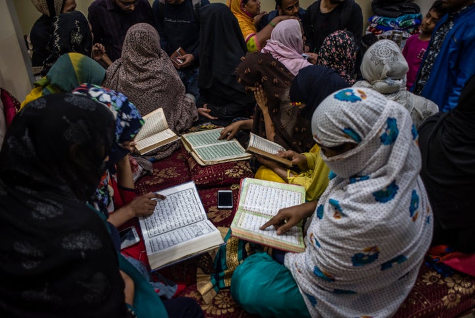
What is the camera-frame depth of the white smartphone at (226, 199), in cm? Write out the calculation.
Opposite edges: (225, 190), (225, 209)
Physical span across the view ~ 11.5 cm
Apparent span = 209 - 190 = 19 px
Focal length ~ 320 px
Depth = focal length * physical span / apparent span = 320 * 11.5 / 19 = 193.7 cm
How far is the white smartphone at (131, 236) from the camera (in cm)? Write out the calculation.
Opposite edges: (120, 247), (140, 239)
Physical span across the view ~ 10.1 cm
Apparent span = sqrt((140 - 120)**2 + (247 - 239)**2) = 22 px
Depth = focal length * physical span / apparent span = 320 * 10.1 / 22 = 146.9 cm
